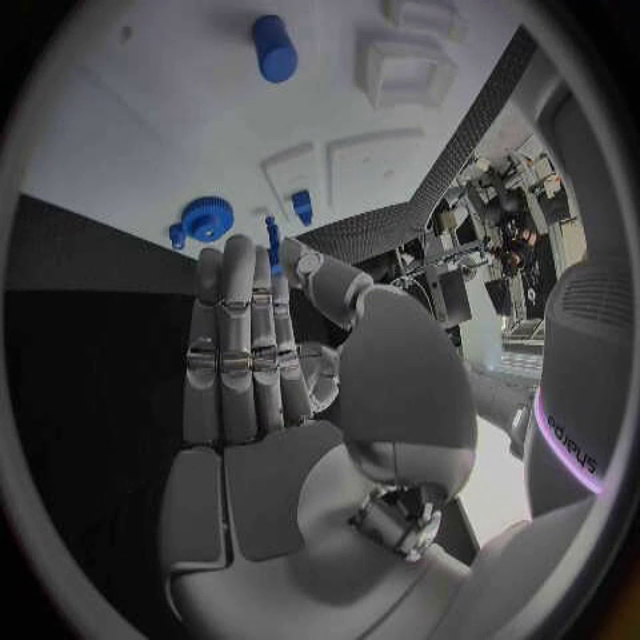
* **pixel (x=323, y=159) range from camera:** 16 cm.
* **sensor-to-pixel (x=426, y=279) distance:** 110 cm.
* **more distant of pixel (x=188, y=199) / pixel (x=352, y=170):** Pixel (x=352, y=170).
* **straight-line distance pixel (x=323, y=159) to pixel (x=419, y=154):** 13 cm.
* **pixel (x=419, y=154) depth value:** 17 cm.
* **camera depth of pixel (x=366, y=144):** 15 cm.
